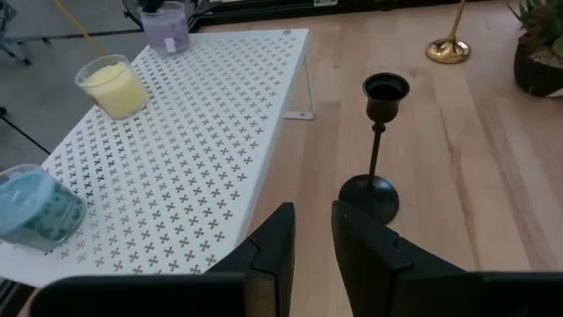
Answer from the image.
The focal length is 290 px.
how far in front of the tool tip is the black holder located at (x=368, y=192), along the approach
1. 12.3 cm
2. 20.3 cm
2.
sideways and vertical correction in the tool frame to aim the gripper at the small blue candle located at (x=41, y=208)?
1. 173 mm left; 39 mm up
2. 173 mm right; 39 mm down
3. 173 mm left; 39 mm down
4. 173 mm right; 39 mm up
3.
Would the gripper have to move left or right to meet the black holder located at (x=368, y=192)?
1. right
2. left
1.
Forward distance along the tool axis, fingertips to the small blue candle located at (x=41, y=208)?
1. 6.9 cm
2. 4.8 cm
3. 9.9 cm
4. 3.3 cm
1.
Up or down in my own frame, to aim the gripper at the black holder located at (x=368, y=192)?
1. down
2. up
1.
